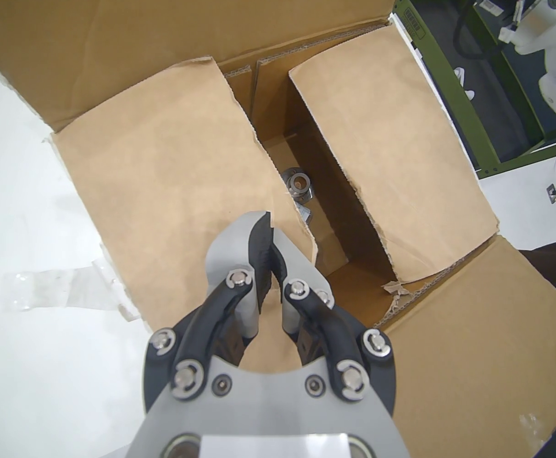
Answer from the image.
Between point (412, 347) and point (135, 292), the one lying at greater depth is point (412, 347).
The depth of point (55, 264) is 25.4 cm.
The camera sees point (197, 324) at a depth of 7.1 cm.
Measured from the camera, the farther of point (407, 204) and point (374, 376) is point (407, 204).
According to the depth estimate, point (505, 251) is 19.7 cm from the camera.
